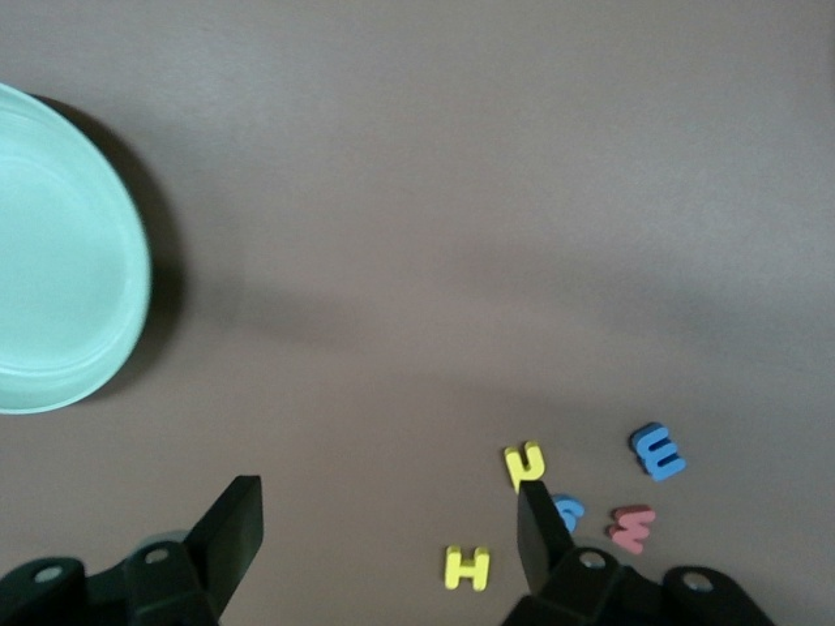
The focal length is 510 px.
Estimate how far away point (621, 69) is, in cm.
28.4
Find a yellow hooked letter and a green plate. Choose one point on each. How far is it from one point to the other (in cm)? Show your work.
Yellow hooked letter: at (522, 464), depth ≈ 34.6 cm
Green plate: at (65, 261), depth ≈ 31.2 cm
Difference in the image plane ≈ 32.1 cm
Depth difference = 34.6 − 31.2 = 3.4 cm
Distance = √(difference in the image plane² + depth difference²) = √(32.1² + 3.4²) = 32.3 cm
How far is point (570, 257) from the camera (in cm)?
31.2
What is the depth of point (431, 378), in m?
0.33
